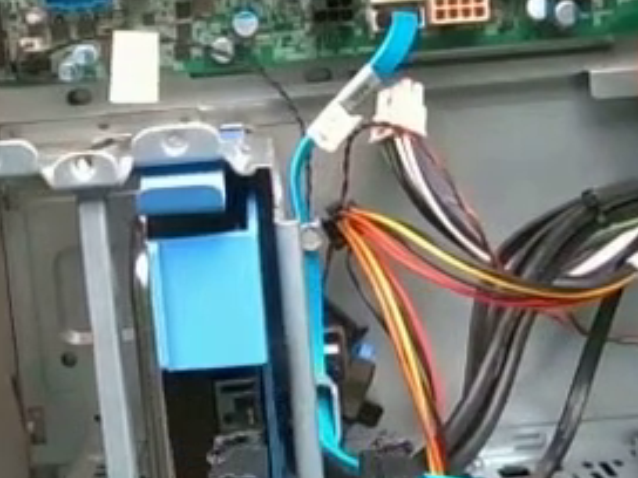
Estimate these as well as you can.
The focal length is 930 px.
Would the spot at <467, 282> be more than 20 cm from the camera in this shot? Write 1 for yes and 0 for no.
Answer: 1
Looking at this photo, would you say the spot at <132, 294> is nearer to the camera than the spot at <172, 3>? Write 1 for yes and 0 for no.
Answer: 1
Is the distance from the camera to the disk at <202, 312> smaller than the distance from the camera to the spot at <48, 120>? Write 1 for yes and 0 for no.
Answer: 1
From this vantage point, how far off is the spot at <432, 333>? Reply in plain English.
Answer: In camera coordinates, the spot at <432, 333> has a depth of 34.5 cm.
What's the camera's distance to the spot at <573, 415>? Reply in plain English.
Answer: The estimated depth of the spot at <573, 415> from the camera is 33.4 cm.
